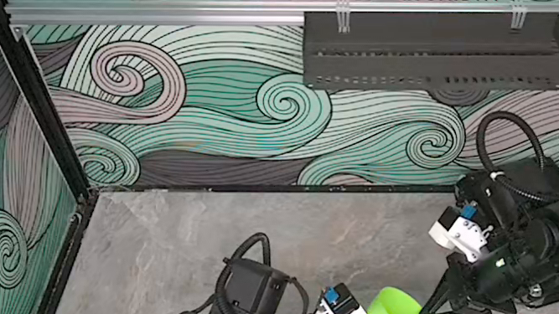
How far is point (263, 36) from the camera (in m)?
1.027
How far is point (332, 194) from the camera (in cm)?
125.2
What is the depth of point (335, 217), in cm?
120.2
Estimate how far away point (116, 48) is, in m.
1.047
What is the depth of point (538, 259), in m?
0.607
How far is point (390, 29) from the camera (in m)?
0.969
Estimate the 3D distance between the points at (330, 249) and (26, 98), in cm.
60.3
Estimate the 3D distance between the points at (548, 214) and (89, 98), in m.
0.881
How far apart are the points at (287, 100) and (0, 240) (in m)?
0.545
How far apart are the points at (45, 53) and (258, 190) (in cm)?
45.2
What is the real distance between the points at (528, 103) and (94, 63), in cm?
78.5
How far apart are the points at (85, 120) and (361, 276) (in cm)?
60.3
